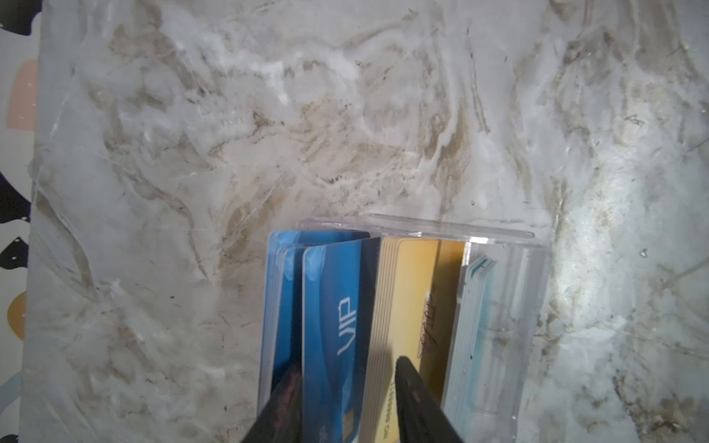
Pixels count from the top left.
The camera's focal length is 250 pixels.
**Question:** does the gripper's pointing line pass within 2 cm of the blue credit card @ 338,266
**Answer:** No

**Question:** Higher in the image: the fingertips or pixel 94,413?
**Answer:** The fingertips

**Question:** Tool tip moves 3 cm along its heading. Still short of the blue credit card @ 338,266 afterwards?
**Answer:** No

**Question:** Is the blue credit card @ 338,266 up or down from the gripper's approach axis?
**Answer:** Up

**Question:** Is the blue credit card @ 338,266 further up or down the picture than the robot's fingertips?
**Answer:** Up

